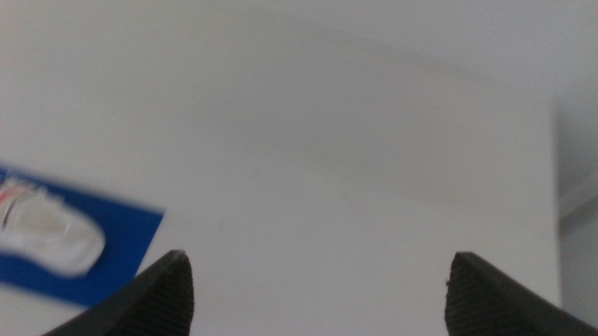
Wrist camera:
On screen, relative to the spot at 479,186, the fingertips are lower.
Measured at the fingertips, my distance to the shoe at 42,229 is 0.341 m.
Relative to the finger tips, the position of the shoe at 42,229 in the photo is higher.
